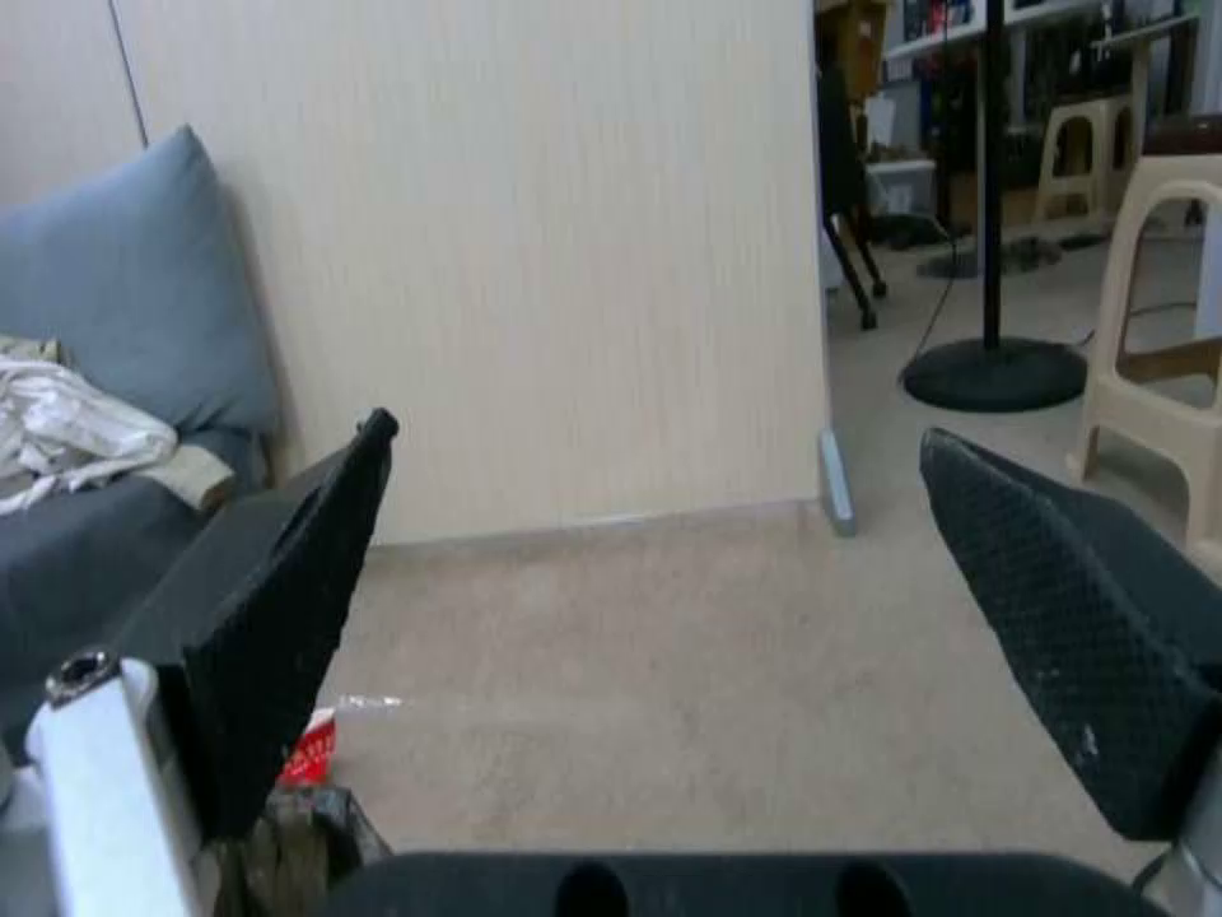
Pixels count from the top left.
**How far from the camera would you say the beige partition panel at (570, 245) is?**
116.2 cm.

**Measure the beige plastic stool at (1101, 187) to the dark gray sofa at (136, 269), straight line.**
392.8 cm.

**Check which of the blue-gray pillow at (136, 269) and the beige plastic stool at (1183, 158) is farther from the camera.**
The blue-gray pillow.

